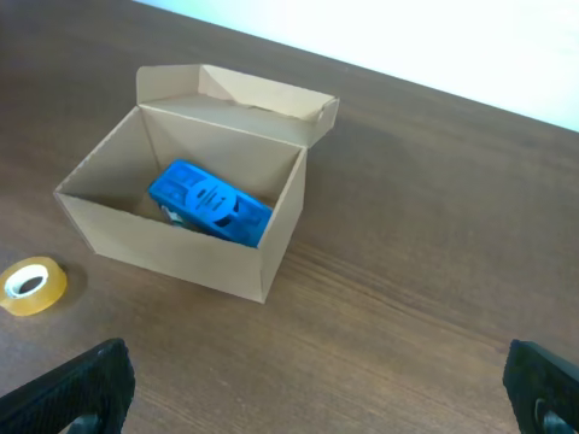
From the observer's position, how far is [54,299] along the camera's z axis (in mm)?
401

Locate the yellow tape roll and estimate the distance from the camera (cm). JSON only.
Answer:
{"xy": [29, 285], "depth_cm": 41.0}

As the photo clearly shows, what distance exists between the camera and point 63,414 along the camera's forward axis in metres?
0.074

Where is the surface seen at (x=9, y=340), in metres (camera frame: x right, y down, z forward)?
(-0.256, 0.114, 0.379)

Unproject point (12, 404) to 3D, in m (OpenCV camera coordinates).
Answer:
(-0.044, 0.030, 0.066)

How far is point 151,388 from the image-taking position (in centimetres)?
35.4

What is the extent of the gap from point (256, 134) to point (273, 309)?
0.181 m

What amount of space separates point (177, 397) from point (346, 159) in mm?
348

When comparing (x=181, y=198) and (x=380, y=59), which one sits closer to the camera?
(x=181, y=198)

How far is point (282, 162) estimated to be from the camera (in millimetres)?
425

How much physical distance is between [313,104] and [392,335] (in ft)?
1.001

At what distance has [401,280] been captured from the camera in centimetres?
42.2

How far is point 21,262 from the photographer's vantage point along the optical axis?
1.345ft

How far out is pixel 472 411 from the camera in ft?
1.116

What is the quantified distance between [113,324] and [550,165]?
0.597 meters

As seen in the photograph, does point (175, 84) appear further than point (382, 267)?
Yes

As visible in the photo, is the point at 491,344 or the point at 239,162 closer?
the point at 491,344

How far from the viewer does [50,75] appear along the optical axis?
633 millimetres
